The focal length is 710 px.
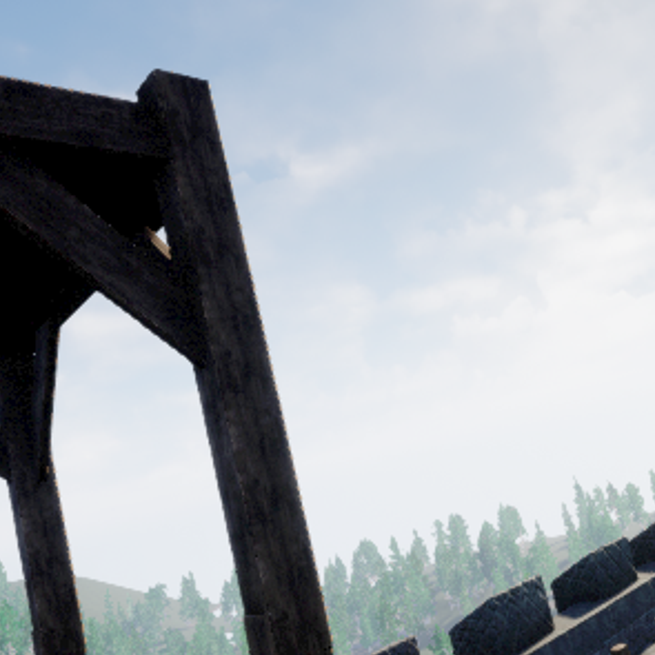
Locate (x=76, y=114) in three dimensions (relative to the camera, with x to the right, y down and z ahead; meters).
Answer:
(-1.18, -1.04, 4.01)

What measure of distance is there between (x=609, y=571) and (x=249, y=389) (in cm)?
1147

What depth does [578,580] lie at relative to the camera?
12.9 m

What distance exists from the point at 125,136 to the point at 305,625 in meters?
2.72

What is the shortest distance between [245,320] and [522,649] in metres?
9.35

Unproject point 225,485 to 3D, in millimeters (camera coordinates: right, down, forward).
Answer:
(-494, 854, 3898)

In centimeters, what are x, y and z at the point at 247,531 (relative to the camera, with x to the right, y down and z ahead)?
(-37, 106, 374)

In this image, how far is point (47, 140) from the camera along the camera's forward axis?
3.88 meters

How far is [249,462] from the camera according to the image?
12.5 feet

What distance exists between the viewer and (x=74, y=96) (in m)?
4.03

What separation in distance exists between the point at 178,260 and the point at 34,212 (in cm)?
72

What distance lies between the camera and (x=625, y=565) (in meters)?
13.1

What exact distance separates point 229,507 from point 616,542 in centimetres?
1168

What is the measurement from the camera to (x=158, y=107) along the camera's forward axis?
14.0ft

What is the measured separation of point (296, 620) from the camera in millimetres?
3663

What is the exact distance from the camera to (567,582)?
13.1 meters

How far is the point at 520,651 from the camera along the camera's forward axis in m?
10.8
